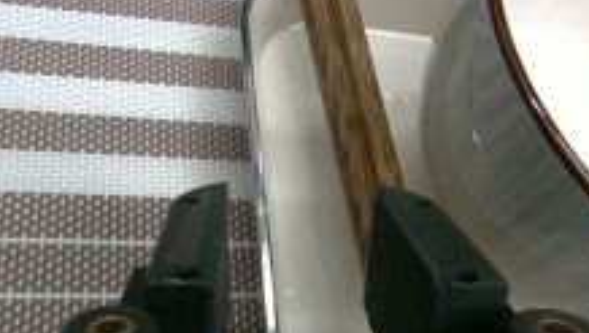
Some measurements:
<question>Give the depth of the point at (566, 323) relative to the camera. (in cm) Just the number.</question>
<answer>7.1</answer>
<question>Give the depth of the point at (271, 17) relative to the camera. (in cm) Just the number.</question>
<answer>16.7</answer>
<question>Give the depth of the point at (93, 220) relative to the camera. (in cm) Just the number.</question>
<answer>13.0</answer>
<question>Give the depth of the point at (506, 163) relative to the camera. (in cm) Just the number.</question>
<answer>10.0</answer>
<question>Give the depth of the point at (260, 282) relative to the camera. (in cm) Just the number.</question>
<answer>13.6</answer>
